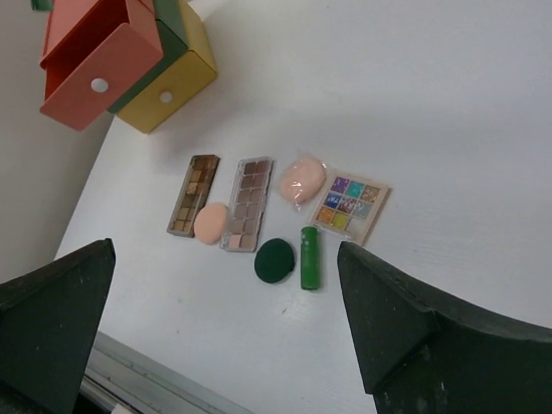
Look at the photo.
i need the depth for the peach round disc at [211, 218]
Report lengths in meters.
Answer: 0.542 m
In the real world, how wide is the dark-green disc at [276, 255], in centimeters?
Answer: 5.2 cm
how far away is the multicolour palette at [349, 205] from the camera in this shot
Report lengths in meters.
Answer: 0.425 m
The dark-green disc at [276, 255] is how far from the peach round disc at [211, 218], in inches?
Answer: 4.9 in
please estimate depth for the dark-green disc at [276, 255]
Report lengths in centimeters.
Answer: 45.4 cm
